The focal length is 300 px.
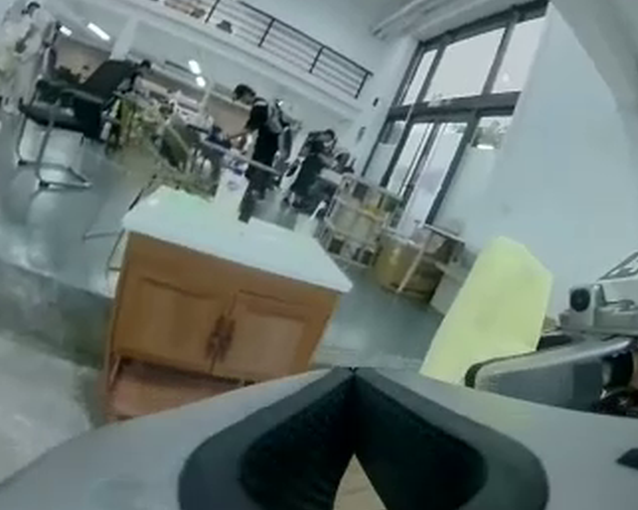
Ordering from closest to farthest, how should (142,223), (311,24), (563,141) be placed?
(142,223)
(563,141)
(311,24)

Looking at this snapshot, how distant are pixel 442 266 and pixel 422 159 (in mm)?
2306

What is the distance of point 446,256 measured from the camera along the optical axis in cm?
279.0

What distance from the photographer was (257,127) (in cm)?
347.9

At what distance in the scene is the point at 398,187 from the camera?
15.280 feet

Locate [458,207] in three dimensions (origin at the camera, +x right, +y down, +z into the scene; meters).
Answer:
(1.730, -0.578, 3.450)

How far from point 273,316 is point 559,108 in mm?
3152

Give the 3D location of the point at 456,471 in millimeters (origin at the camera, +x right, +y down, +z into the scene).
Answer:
(32, 53, 61)

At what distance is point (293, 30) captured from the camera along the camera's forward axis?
5.170 metres

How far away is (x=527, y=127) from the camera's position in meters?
2.445

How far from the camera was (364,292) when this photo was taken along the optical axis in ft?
8.219

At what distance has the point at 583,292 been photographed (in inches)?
7.01

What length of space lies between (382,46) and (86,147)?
19.804 ft

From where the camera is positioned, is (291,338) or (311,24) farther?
(311,24)

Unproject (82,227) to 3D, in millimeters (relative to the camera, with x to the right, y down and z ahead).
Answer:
(-1243, -119, 1369)

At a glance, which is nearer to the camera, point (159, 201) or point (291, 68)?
point (159, 201)

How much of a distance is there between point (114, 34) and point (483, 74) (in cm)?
647.5

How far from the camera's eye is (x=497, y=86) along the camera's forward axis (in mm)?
3226

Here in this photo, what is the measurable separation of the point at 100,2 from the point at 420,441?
725.1cm

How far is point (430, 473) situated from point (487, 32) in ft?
18.291

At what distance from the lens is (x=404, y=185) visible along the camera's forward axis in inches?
177.58

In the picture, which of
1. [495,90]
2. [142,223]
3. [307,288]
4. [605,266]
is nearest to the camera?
[142,223]

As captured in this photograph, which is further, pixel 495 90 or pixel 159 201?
pixel 495 90
